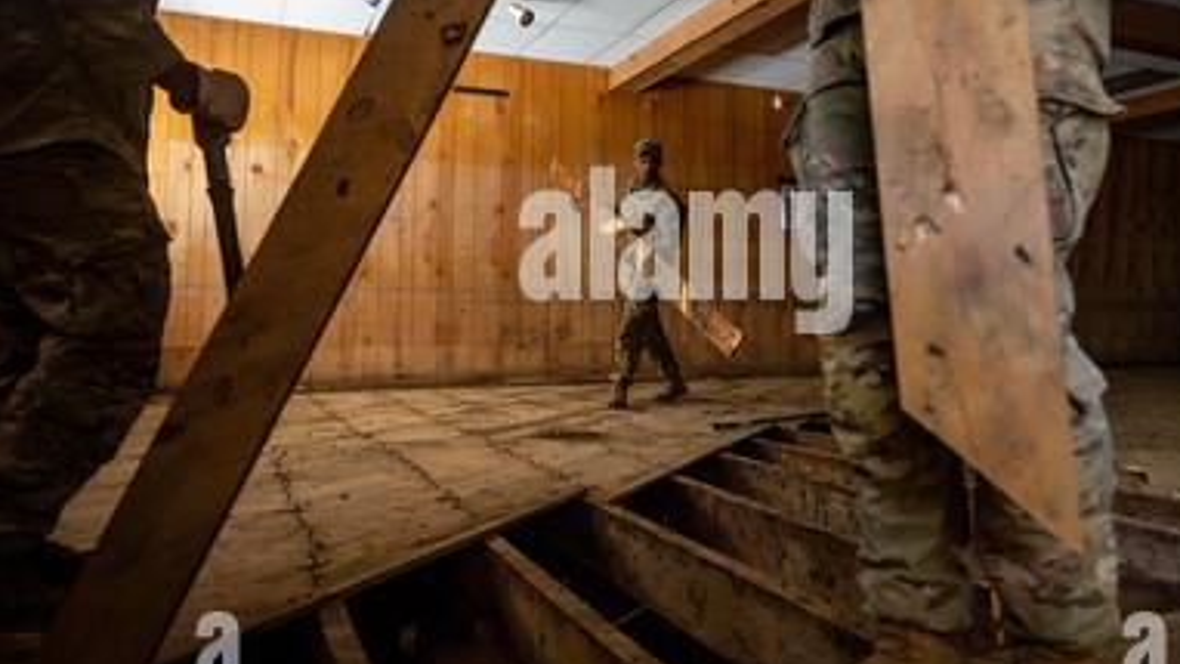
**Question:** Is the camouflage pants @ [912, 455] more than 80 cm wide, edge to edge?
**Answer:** No.

